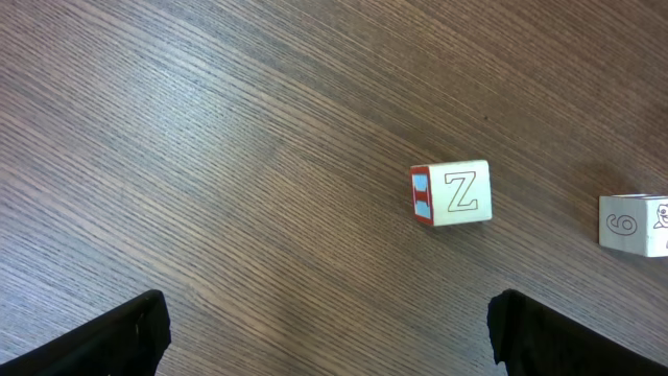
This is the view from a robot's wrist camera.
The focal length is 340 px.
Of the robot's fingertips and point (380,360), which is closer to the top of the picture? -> The robot's fingertips.
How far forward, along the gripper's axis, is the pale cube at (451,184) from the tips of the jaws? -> ~3.0 inches.
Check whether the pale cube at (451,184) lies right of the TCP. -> Yep.
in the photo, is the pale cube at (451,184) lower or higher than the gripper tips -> Higher.
